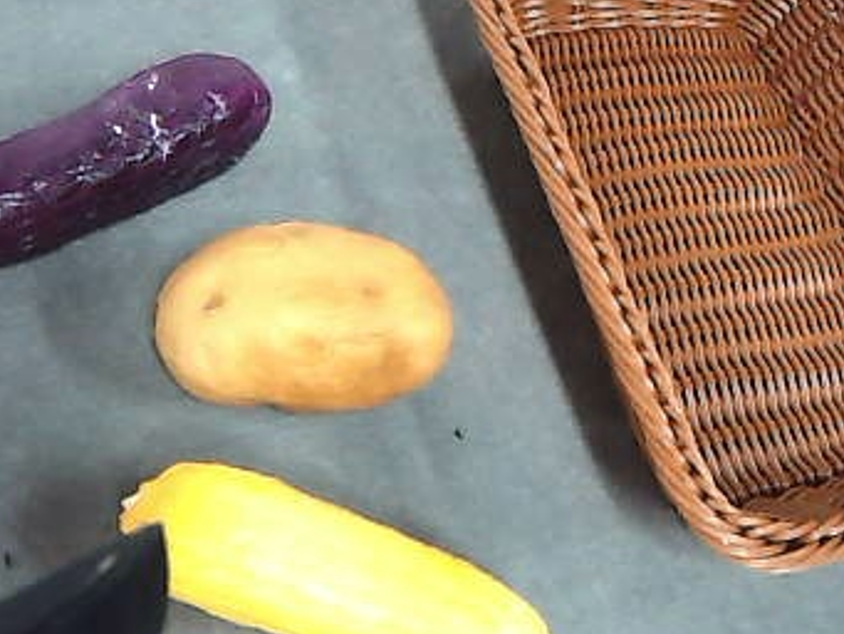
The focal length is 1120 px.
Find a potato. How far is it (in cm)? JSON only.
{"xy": [293, 315], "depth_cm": 34.3}
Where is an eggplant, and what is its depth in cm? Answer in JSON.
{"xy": [167, 130], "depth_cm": 38.3}
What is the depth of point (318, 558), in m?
0.320
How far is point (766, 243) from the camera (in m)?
0.488
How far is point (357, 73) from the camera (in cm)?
47.2
